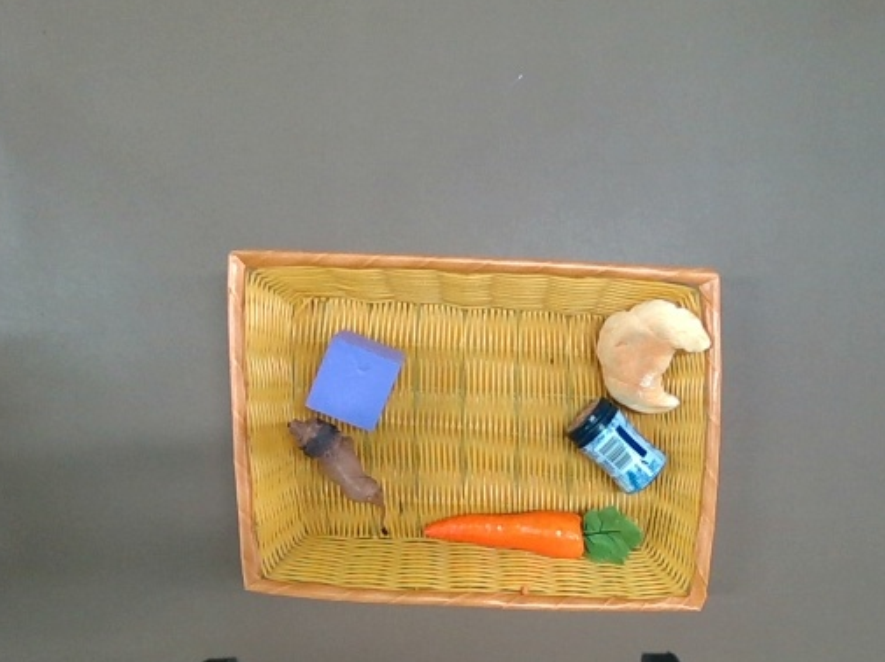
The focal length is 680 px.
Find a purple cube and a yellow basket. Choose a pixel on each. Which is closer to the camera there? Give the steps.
Purple cube: at (358, 370), depth ≈ 54.3 cm
Yellow basket: at (495, 335), depth ≈ 59.8 cm
Comparison: 54.3 < 59.8
Closer: purple cube
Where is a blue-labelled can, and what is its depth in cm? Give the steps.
Location: (603, 433)
Edges: (582, 412), (650, 480)
Size in the image = √((650 - 582)² + (480 - 412)²) = 96 px
True size ≈ 8.3 cm
Depth = focal length · true size / size in the image = 680 · 8.3 / 96 = 58.8 cm
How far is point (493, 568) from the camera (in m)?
0.594
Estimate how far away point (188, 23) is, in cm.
57.2
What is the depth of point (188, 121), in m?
0.582
